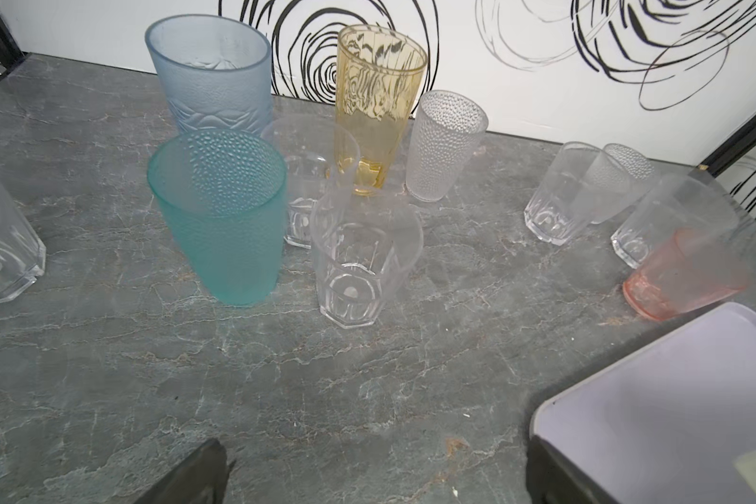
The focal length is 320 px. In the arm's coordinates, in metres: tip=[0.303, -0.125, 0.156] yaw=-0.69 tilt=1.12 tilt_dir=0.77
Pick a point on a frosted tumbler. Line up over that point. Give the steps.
Frosted tumbler: pixel (209, 53)
Where the gripper would land: (323, 495)
Gap right in the picture ≈ -0.128 m
Gap up in the picture ≈ 0.272 m
Picture right, in the arm's axes = (cos(yaw), sin(yaw)) = (cos(-0.69), sin(-0.69)) = (0.771, -0.637)
Picture up, in the arm's axes = (-sin(yaw), cos(yaw)) = (0.637, 0.771)
Move = gap right × picture right + gap up × picture up = -0.128 × (0.771, -0.637) + 0.272 × (0.637, 0.771) = (0.075, 0.291) m
Target = tip + move = (0.303, -0.125) + (0.075, 0.291) = (0.378, 0.166) m
Distance to move = √(0.075² + 0.291²) = 0.301 m
Already lined up (within 0.02 m)? 0.301 ≥ 0.02, so no
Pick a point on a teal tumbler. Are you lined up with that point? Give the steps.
Teal tumbler: pixel (215, 170)
Where the gripper would land: (323, 495)
Gap right in the picture ≈ -0.103 m
Gap up in the picture ≈ 0.178 m
Picture right, in the arm's axes = (cos(yaw), sin(yaw)) = (cos(-0.69), sin(-0.69)) = (0.771, -0.637)
Picture up, in the arm's axes = (-sin(yaw), cos(yaw)) = (0.637, 0.771)
Move = gap right × picture right + gap up × picture up = -0.103 × (0.771, -0.637) + 0.178 × (0.637, 0.771) = (0.034, 0.203) m
Target = tip + move = (0.303, -0.125) + (0.034, 0.203) = (0.337, 0.078) m
Distance to move = √(0.034² + 0.203²) = 0.206 m
Lined up (within 0.02 m)? 0.206 ≥ 0.02, so no
